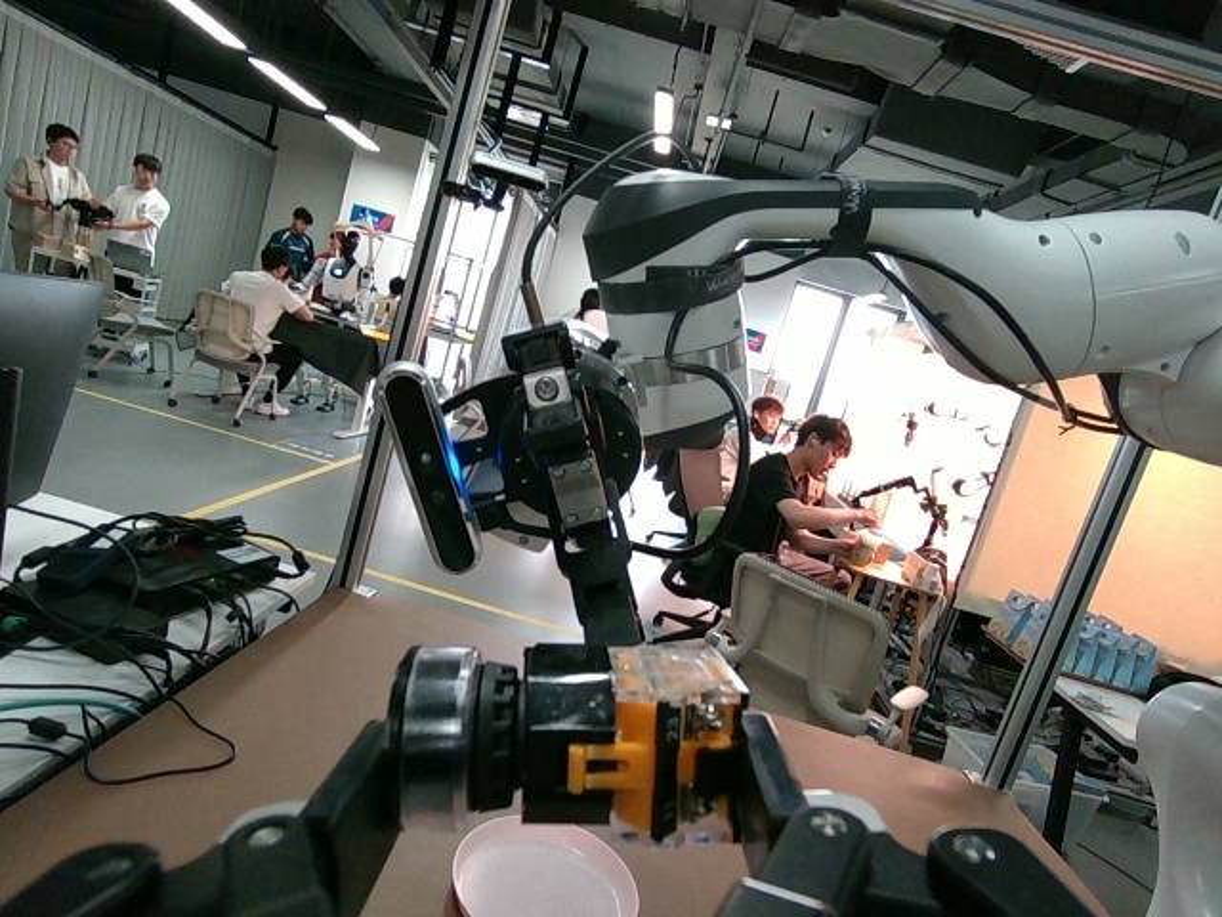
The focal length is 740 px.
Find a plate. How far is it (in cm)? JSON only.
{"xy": [541, 870], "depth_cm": 74.5}
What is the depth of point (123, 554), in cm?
100.0
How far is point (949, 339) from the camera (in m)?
0.449
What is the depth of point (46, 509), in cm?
117.5
